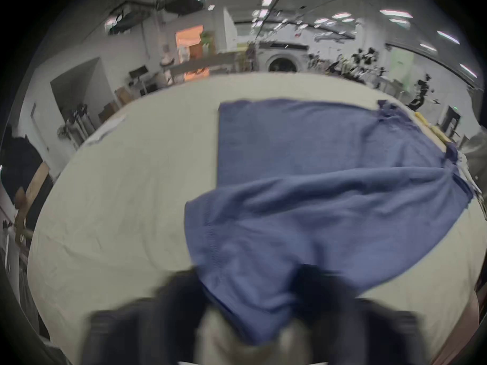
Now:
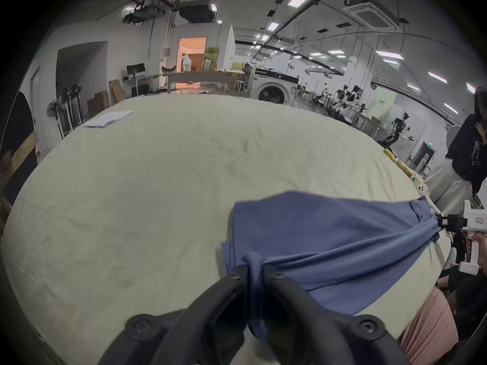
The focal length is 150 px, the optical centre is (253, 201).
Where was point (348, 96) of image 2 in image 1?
[365, 60]
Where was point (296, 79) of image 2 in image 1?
[304, 47]
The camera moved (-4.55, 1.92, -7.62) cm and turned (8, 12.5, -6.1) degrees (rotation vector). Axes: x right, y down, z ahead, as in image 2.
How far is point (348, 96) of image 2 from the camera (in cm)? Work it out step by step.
Same point in image 1: (365, 60)
Lens distortion: too large to triangulate
Depth ≈ 340.6 cm
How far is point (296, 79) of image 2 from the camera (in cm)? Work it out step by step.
Same point in image 1: (304, 47)
Lens distortion: too large to triangulate
Depth ≈ 146.4 cm
